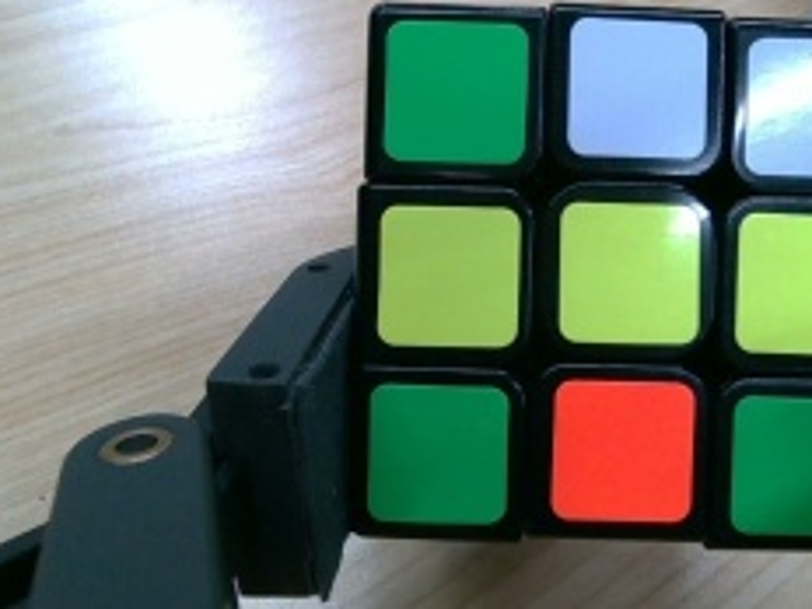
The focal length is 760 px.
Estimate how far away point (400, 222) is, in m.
0.083
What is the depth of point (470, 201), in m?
0.082
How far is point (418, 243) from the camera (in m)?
0.083
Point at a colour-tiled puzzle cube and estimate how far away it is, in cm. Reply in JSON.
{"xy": [631, 155], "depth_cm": 8.2}
